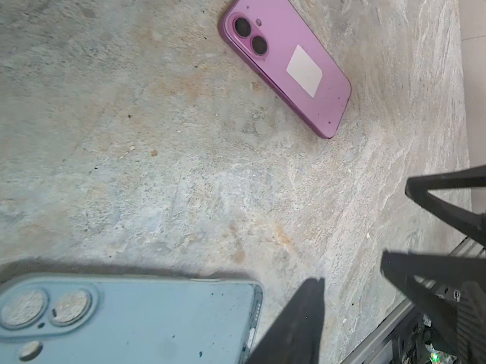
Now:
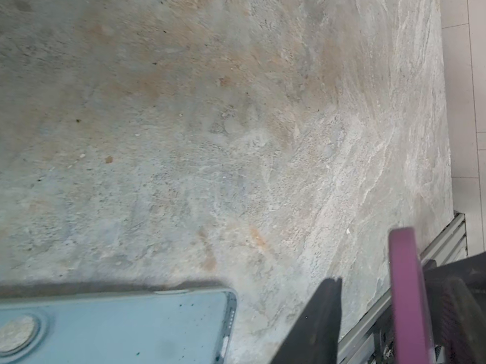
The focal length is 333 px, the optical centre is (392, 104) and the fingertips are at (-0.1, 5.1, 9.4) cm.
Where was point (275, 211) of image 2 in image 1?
[299, 210]
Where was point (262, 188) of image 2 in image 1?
[288, 188]
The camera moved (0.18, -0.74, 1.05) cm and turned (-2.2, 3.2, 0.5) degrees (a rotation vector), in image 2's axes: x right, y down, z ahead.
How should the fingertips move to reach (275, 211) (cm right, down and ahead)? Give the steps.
In image 1: (299, 210)
Lens distortion: small
With the camera's turn undone = (299, 210) rotated by (2.2, -3.2, -0.5) degrees = (281, 199)
Parallax in y = 199 - 211 = -12 px
Pixels from centre = 199 - 104 = 95 px
Depth = (focal length * move down - pixels from centre * move ahead) / parallax = (333 * (-0.74) - 95 * 1.05) / (-12) = (-246.42 - 99.75) / (-12) = -346.17 / (-12) = 28.8 cm
Right of the camera ≈ -10.1 cm
Down from the camera ≈ 8.6 cm
Offset = (right, down, depth) - fingertips = (-10.1, 8.6, 28.8) - (-0.1, 5.1, 9.4) = (-10.0, 3.5, 19.4) cm
Between the fingers? no
